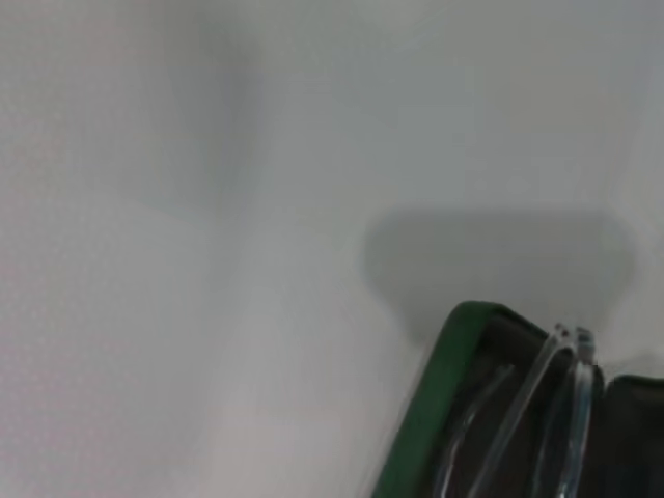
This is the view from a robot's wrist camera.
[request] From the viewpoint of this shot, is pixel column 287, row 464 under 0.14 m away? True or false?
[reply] False.
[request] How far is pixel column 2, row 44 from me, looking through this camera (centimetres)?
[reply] 19.3 cm.
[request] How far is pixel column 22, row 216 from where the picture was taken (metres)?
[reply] 0.189 m.
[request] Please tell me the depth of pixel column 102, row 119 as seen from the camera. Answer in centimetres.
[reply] 19.8 cm.
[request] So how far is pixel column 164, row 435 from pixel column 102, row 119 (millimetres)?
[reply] 100 mm.
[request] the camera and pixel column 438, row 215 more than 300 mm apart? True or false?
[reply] False.
